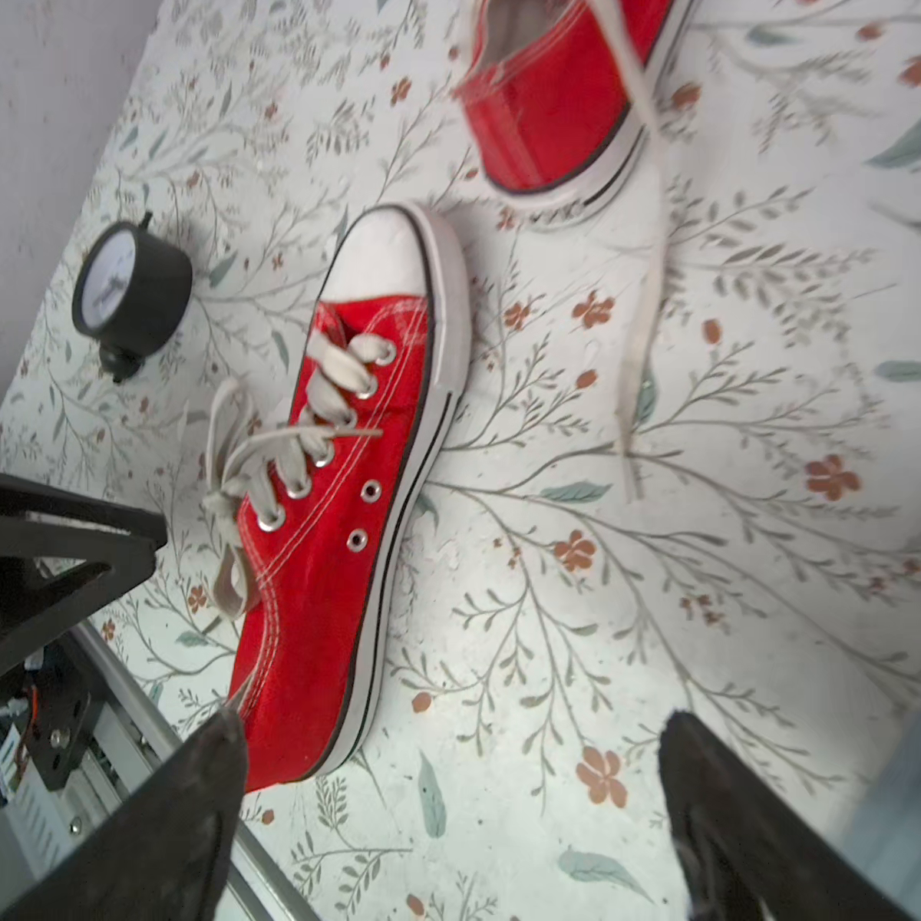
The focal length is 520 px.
Prompt: Is the small black round clock less broad than 4 cm? Reply YES or NO.
Response: NO

Prompt: Which side of the image would the small black round clock move toward on its way to the shoe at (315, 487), the left or the right?
Response: right

Prompt: How does the small black round clock compare with the white shoelace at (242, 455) in distance from the camera? Answer closer or farther.
Response: farther

Prompt: When the white shoelace is moved to the red sneaker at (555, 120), does it go right or left in the photo?
Response: right

